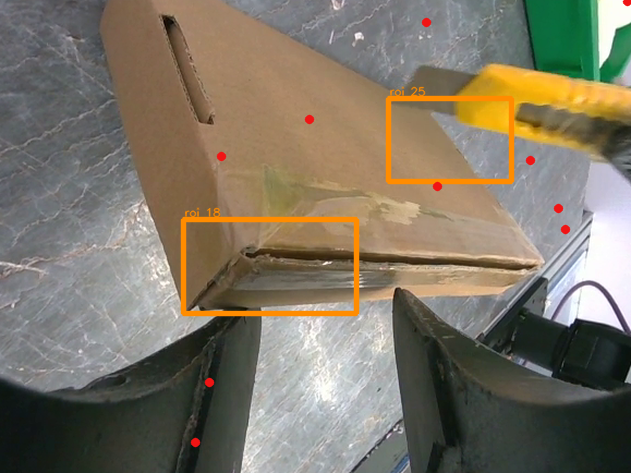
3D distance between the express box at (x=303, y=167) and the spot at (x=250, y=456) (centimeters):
23
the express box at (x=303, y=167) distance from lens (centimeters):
13
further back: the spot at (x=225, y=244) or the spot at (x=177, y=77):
spot at (x=177, y=77)
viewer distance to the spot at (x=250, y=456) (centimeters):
29
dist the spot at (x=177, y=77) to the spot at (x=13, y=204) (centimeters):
9
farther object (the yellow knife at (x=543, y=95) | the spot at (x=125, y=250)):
spot at (x=125, y=250)
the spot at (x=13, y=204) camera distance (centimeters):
16
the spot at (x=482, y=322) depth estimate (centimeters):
50
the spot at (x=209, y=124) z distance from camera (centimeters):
12
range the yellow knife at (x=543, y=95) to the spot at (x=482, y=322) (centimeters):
43
